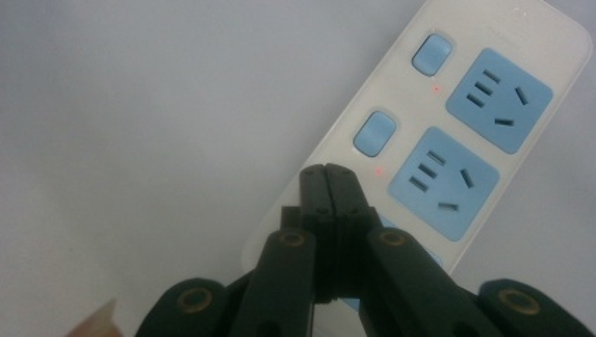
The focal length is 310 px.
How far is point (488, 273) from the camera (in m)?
0.146
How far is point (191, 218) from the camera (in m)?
0.146
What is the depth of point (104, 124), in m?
0.150
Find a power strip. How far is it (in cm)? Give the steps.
Pixel: (435, 131)
Endpoints: (386, 54), (525, 157)
Size in the image = sqrt((525 - 386)**2 + (157 - 54)**2) = 173 px
Real size ~ 7.0 cm
Distance from the camera = focal length * real size / size in the image = 310 * 7.0 / 173 = 12.5 cm
